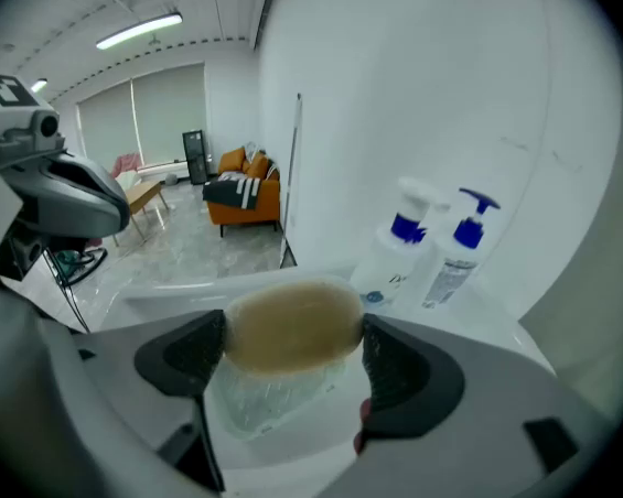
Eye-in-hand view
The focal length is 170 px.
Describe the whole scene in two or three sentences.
A gripper holds a tan, rounded block that looks like a bar of soap above a white basin-like surface, with a translucent dish beneath it. Two pump bottles stand to the right against a white wall. In the background is a bright room with a sofa, a low wooden table and large windows covered by blinds.

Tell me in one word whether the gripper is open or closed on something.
Closed

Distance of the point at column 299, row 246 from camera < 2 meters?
yep

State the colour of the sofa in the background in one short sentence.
The sofa is orange.

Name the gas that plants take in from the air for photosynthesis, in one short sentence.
Plants take in carbon dioxide for photosynthesis.

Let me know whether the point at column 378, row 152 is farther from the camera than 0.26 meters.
yep

